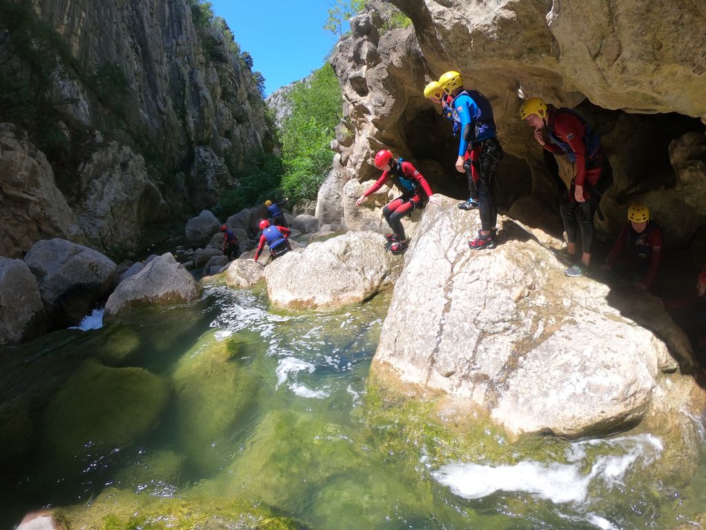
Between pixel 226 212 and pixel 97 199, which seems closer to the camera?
pixel 97 199

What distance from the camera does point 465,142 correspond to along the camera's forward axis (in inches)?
179

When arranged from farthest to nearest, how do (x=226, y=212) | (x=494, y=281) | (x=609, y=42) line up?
(x=226, y=212)
(x=494, y=281)
(x=609, y=42)

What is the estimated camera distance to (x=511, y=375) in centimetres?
375

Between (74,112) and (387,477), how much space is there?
20.1 metres

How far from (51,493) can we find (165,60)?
31601 mm

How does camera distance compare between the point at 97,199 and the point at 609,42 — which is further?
the point at 97,199

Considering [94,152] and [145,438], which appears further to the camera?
[94,152]

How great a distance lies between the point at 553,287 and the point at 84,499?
4.85 m

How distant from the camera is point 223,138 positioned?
1383 inches

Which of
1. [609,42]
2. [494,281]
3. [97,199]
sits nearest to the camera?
[609,42]

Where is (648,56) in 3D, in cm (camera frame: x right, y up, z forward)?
(211, 149, 300)

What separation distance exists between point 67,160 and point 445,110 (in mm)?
17721

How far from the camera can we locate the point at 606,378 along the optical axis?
3.29m

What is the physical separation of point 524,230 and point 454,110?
1675 millimetres

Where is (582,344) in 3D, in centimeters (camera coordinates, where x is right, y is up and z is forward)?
(196, -68, 359)

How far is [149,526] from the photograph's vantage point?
3203mm

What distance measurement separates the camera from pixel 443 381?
13.4ft

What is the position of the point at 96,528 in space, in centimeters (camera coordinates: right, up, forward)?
(-198, -204, 324)

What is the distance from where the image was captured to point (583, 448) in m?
3.24

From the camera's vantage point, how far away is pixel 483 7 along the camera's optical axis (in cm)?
414

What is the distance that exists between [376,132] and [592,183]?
742cm

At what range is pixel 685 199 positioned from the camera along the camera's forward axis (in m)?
4.90
